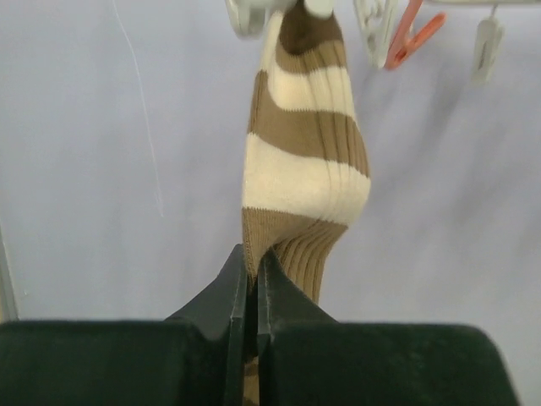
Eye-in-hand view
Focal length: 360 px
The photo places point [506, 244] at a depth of 412 millimeters.
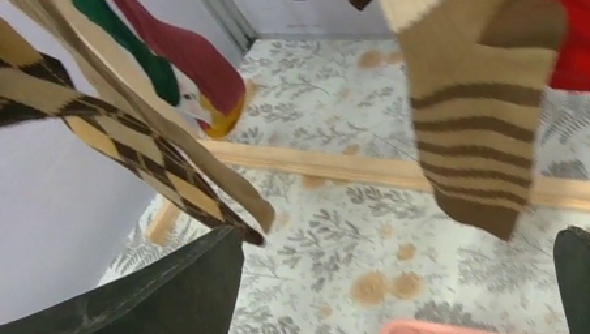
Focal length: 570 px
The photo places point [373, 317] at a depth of 562 millimeters.
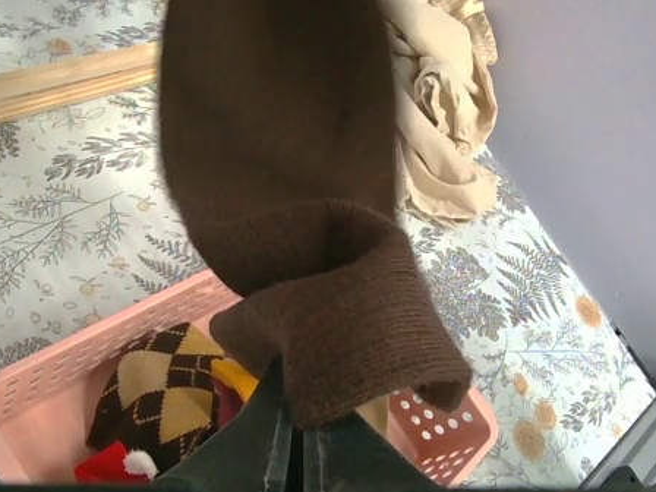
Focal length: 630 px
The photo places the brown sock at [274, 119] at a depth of 145 millimeters.
